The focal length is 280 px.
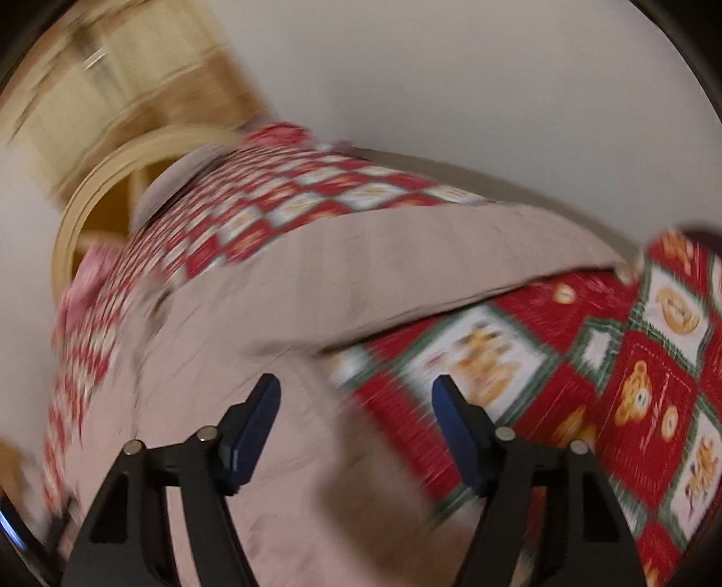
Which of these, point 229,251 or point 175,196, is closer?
point 229,251

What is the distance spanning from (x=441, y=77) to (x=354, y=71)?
0.599 meters

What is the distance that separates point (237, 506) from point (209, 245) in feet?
1.495

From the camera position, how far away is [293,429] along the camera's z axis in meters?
0.154

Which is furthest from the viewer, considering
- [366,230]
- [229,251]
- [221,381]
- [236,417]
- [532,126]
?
[532,126]

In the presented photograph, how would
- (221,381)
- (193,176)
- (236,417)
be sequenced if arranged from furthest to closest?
1. (193,176)
2. (221,381)
3. (236,417)

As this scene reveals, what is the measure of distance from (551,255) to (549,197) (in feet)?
3.223

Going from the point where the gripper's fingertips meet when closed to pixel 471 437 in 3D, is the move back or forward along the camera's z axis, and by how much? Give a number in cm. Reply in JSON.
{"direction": "back", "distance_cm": 5.8}

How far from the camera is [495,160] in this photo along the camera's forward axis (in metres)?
0.947

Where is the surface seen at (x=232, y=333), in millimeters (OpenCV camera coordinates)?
(-113, 23, 237)

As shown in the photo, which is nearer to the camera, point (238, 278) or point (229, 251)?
point (238, 278)

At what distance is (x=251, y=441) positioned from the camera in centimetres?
7.6

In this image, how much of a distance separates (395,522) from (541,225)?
272 millimetres

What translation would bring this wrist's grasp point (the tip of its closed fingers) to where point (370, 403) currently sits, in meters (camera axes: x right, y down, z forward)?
(0.009, 0.024, 0.036)

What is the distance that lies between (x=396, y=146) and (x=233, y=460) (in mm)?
1700

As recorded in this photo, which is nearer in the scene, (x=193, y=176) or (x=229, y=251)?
(x=229, y=251)

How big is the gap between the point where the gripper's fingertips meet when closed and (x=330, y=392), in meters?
0.046

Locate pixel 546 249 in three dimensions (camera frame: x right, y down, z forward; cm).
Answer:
(16.5, -5.0, 19.2)

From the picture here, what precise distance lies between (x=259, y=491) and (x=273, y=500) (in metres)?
0.013

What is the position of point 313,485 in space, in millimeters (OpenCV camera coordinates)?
(-22, 98, 128)

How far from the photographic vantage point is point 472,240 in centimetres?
21.8

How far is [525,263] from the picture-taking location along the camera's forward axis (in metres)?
0.189

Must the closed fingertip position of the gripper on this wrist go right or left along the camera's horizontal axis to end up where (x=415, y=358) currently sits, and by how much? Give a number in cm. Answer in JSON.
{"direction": "right", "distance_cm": 4.0}

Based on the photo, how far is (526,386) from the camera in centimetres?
13.8

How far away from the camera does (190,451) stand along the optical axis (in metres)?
0.061

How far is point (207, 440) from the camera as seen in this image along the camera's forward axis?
67 mm

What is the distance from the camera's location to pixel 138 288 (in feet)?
1.083
